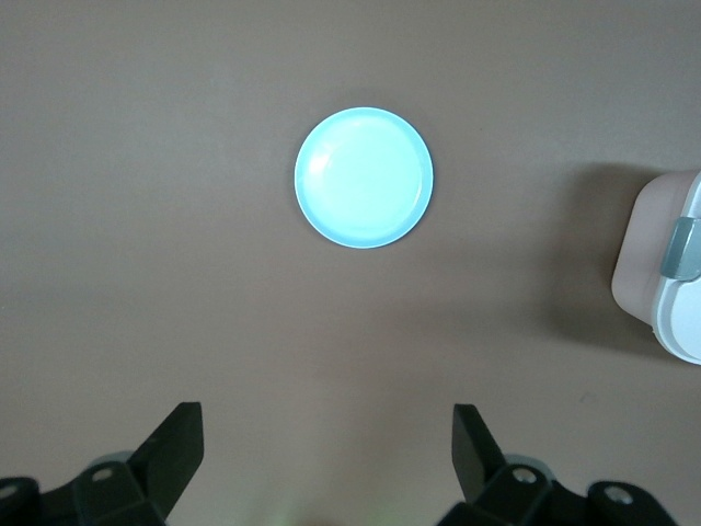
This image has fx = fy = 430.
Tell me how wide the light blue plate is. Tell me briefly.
That'd be about 184 millimetres.

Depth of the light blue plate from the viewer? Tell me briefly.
The depth is 579 millimetres.

